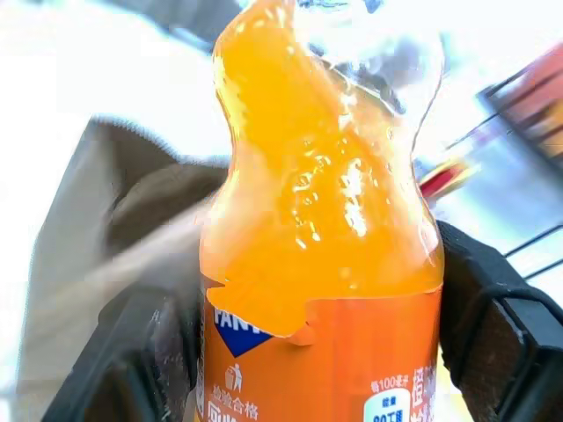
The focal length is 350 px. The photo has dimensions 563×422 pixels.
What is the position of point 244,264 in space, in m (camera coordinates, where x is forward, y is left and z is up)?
(0.072, 0.007, -0.011)

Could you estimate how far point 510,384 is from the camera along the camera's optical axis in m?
0.061

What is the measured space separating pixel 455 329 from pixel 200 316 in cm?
5.4

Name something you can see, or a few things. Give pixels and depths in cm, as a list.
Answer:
- bottle (321, 221): 7.0 cm

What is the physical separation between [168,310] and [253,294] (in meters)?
0.017

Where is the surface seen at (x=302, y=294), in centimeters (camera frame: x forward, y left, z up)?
(6.7, -0.5, -1.6)

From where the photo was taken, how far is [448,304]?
0.075 metres

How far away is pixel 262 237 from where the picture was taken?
7.2 cm

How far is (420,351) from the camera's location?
0.067m

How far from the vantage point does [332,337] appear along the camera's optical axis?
0.216 ft

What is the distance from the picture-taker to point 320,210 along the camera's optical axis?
70mm

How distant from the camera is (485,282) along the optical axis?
0.065m

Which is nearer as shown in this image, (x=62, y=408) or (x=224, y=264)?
(x=62, y=408)

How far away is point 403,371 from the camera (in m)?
0.066

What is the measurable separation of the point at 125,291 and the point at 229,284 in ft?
0.071

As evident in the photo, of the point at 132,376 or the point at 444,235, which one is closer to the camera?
the point at 132,376

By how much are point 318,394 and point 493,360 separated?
1.31 inches
